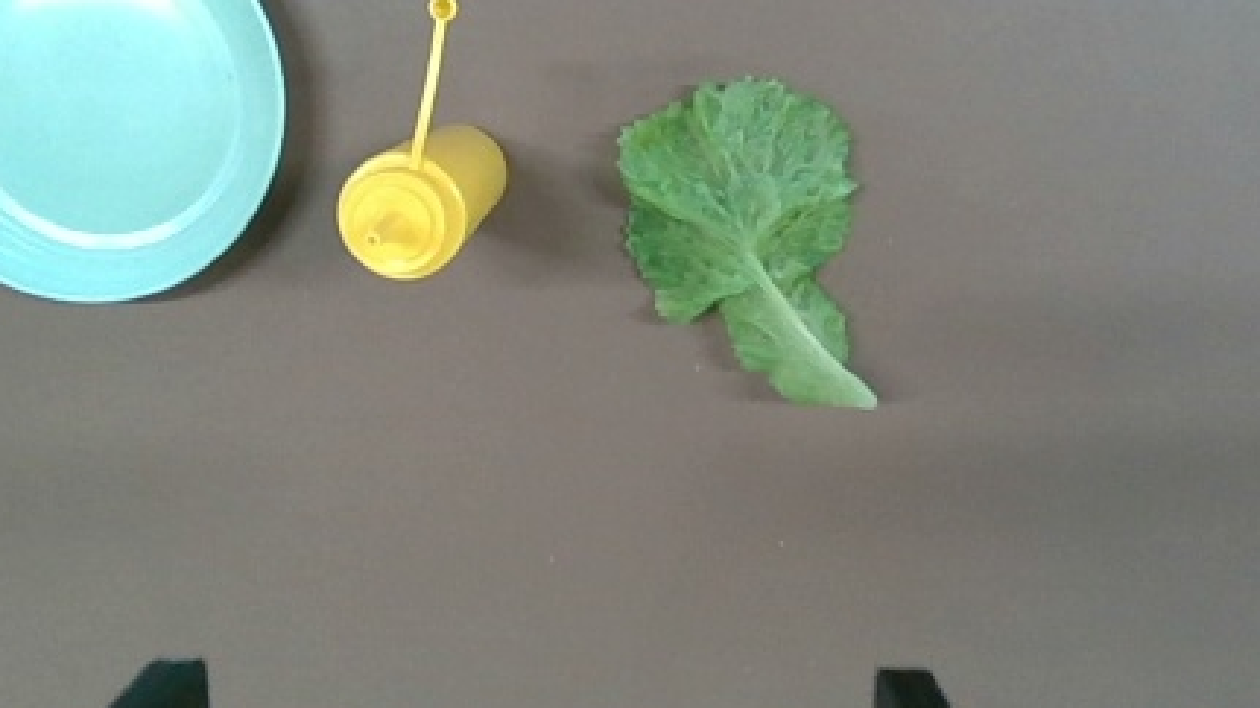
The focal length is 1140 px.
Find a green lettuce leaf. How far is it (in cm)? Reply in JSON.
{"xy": [741, 182], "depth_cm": 53.7}
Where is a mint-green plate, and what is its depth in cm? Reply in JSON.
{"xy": [71, 71], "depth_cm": 54.0}
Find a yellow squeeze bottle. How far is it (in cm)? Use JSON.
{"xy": [422, 197], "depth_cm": 40.5}
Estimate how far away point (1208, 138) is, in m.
0.55
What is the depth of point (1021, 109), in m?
0.55
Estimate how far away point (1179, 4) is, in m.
0.53
